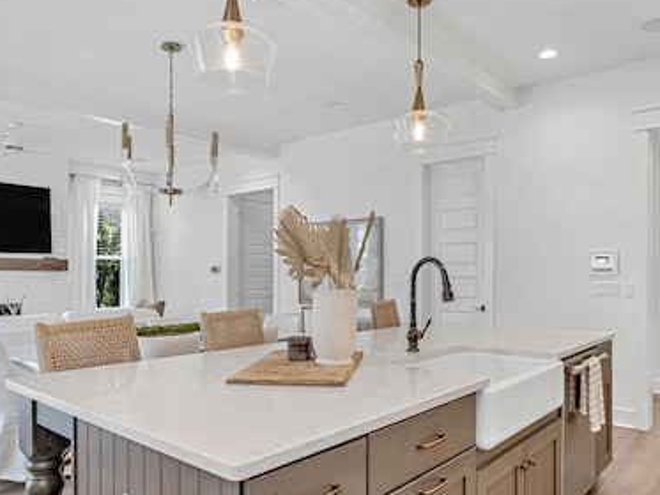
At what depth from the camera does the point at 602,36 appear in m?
3.82

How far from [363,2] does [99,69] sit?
2413 millimetres

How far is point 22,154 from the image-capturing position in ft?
23.8

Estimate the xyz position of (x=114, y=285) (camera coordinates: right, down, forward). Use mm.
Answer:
(-3312, 616, 8447)

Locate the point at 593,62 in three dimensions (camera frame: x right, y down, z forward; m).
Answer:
(2.05, -1.41, 4.26)

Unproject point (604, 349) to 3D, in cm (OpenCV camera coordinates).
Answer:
(149, 56, 285)

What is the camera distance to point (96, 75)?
15.1 feet

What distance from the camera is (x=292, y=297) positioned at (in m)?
6.63

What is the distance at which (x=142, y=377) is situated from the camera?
174cm

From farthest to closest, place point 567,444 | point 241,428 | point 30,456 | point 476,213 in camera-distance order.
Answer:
point 476,213 → point 567,444 → point 30,456 → point 241,428

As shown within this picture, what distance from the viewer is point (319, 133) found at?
251 inches

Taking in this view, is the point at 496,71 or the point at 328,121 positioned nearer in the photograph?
the point at 496,71

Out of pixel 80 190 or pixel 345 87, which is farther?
pixel 80 190

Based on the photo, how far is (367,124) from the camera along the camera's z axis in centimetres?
598

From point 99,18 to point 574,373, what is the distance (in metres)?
3.47

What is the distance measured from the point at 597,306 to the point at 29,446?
406cm

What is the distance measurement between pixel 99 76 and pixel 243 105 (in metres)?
1.28

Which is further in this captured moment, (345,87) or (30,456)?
(345,87)

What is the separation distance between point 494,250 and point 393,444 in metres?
3.87

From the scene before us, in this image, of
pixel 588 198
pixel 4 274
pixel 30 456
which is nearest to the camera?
pixel 30 456

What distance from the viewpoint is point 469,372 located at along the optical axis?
202cm

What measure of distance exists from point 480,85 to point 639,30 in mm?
1093

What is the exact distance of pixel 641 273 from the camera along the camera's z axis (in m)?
4.07
